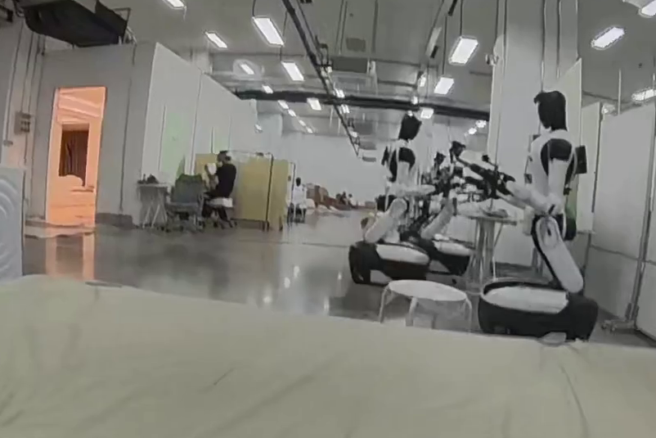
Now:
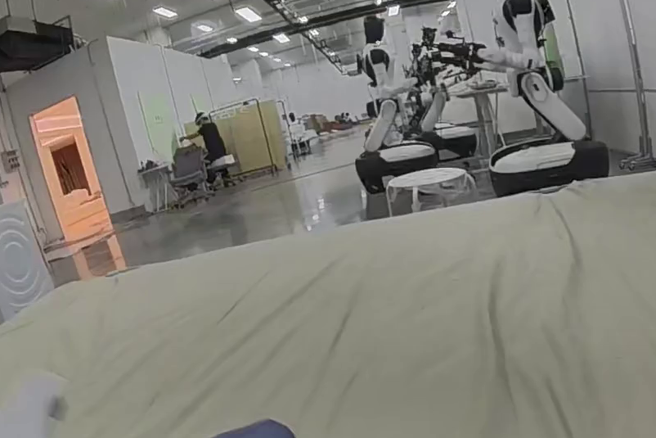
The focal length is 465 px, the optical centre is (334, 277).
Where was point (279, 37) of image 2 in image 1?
[312, 102]
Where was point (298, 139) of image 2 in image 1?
[297, 205]
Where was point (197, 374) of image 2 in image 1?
out of view
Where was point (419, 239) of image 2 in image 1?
[426, 360]
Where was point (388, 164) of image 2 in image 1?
[380, 259]
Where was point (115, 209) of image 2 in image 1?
[103, 209]
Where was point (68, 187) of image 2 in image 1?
[65, 169]
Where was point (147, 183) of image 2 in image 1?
[142, 196]
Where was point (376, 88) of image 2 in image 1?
[393, 184]
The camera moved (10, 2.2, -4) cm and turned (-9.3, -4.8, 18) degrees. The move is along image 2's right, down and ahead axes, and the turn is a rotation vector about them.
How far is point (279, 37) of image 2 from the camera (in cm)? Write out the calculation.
In image 1: (312, 102)
Lens distortion: too large to triangulate
Estimated depth: about 769.7 cm
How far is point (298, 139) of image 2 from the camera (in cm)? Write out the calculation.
In image 1: (297, 205)
Lens distortion: small
With the camera's turn undone = (297, 205) rotated by (9.3, 4.8, -18) degrees = (302, 136)
Shift in x = 302 - 298 = 4 px, too small to triangulate
Estimated depth: about 800.4 cm
